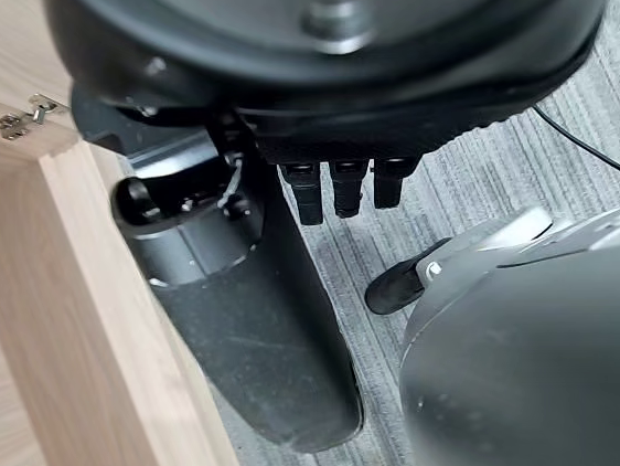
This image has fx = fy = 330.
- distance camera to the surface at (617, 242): 10.8 centimeters
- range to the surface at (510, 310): 11.8 centimeters
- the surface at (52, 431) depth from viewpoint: 57.7 centimeters
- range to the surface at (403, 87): 5.2 centimeters
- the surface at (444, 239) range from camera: 54.4 centimeters
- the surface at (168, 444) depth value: 54.7 centimeters
